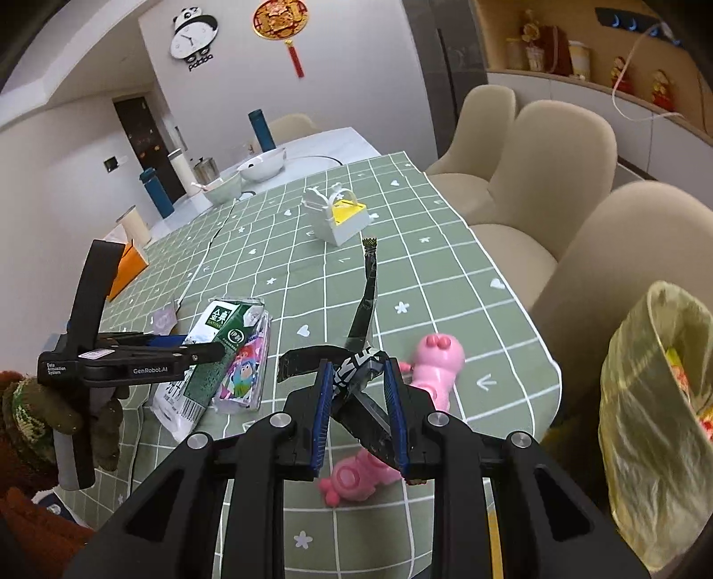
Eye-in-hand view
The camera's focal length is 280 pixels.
the point at (377,187) distance from the point at (435,397) (cm): 40
the point at (309,158) distance from the point at (262,414) (cm): 76
the point at (275,141) distance from the point at (224,275) (cm): 125
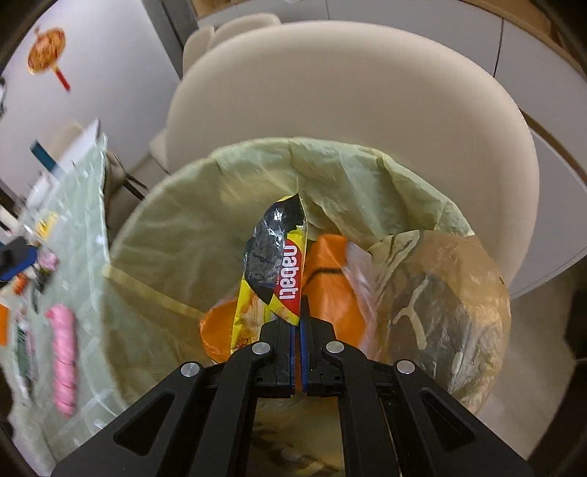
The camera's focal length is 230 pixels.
the point at (220,133) distance from the point at (290,140) (cm): 7
the point at (363,98) distance from the point at (156,237) (cm): 17
the point at (317,56) distance from the point at (304,185) (cm): 11
